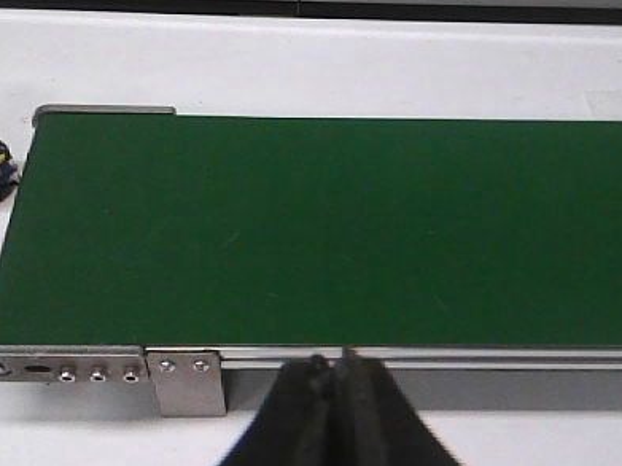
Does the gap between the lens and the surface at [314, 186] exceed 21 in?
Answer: no
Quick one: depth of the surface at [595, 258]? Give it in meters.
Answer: About 0.394 m.
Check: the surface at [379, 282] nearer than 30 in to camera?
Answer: yes
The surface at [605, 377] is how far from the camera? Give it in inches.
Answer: Estimated at 17.0 in.
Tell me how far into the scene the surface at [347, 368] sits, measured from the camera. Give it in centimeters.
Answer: Depth: 11.3 cm.
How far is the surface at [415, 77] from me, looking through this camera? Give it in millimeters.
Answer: Around 571 mm.
